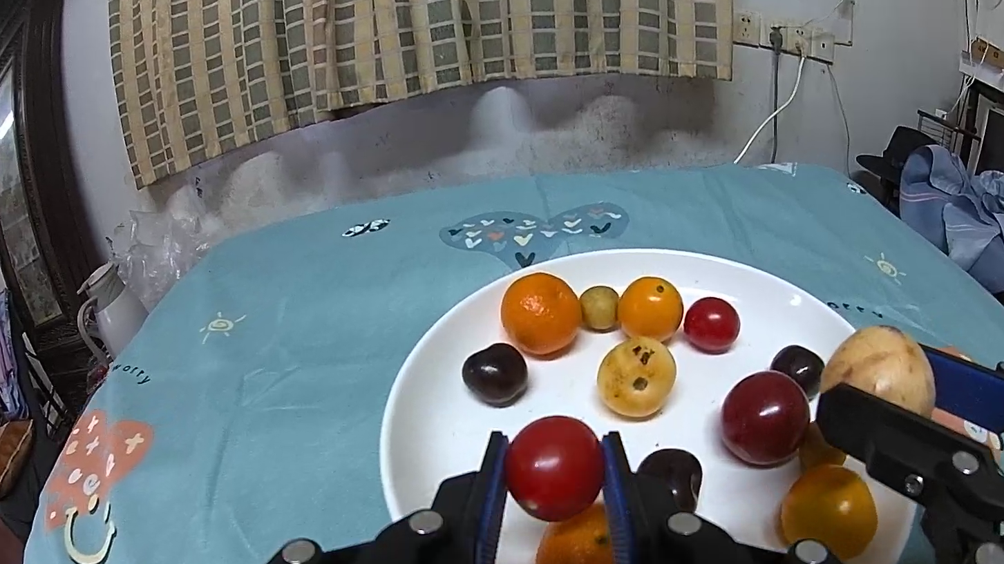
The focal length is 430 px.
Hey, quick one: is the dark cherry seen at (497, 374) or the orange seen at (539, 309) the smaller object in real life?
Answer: The dark cherry.
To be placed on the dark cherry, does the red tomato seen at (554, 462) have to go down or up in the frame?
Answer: Up.
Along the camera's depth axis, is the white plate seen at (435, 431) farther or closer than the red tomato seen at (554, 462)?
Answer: Farther.
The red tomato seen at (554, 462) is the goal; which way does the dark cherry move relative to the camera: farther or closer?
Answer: Closer.
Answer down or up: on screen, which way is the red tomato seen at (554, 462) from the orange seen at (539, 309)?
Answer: Down.
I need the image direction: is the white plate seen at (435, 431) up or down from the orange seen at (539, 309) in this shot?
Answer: Down.
